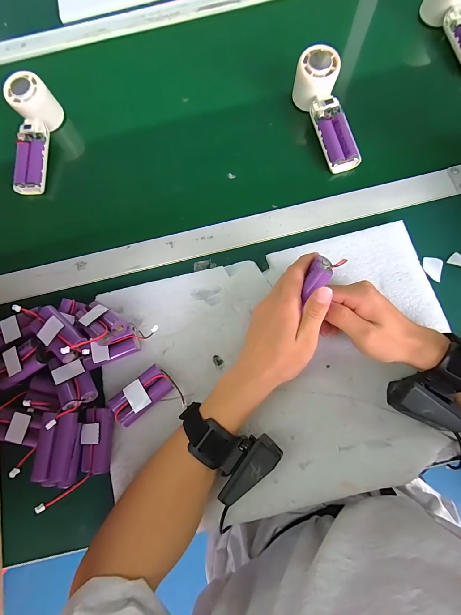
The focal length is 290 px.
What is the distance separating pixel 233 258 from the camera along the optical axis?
376 mm

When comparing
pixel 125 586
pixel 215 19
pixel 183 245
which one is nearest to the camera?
pixel 125 586

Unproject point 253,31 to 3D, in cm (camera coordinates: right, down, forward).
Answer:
(4.4, -51.5, 53.5)

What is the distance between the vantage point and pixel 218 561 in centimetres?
41.5

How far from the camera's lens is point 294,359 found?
0.877 feet

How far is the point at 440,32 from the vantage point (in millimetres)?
455

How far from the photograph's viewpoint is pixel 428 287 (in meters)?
0.337

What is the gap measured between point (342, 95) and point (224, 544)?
37.35 inches

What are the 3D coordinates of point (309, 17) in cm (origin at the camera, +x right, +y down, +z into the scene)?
(14.7, -54.0, 53.3)

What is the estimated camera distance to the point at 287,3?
512 mm

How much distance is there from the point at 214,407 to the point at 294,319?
113 millimetres

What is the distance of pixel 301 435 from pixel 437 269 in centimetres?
26.1

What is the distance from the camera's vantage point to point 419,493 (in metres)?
0.438

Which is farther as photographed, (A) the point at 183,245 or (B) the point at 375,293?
(A) the point at 183,245

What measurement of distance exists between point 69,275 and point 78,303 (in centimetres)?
5.3

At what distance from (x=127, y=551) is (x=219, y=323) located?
227 millimetres

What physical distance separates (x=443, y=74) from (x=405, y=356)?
1.673 feet

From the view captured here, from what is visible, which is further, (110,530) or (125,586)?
(110,530)

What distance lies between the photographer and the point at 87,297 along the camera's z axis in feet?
1.218

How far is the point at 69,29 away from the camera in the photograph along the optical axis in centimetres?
49.6

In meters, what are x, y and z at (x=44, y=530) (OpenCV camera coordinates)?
(-0.228, 0.272, 0.350)

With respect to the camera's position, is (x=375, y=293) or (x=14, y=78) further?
(x=14, y=78)

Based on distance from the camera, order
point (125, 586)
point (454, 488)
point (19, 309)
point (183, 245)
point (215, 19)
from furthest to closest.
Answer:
point (454, 488)
point (215, 19)
point (183, 245)
point (19, 309)
point (125, 586)
